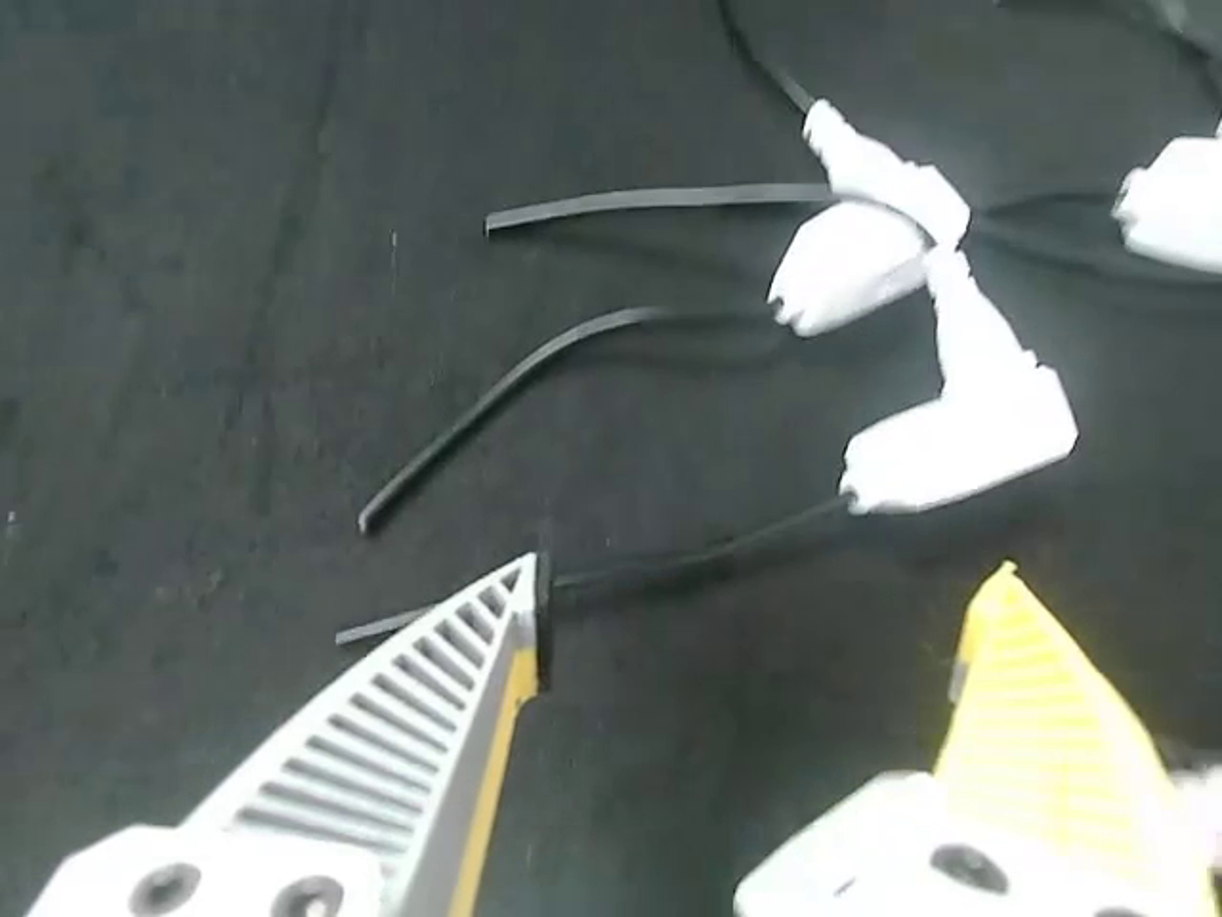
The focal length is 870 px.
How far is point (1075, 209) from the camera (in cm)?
27.5
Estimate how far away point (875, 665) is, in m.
0.212
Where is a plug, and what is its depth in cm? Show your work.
Position in the image: (1169, 205)
Endpoints: (1167, 146), (1167, 262)
Apparent size = 262 − 146 = 116 px
Real size ≈ 3.5 cm
Depth = focal length × real size ÷ apparent size = 870 × 3.5 ÷ 116 = 26.2 cm
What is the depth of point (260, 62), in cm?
25.3
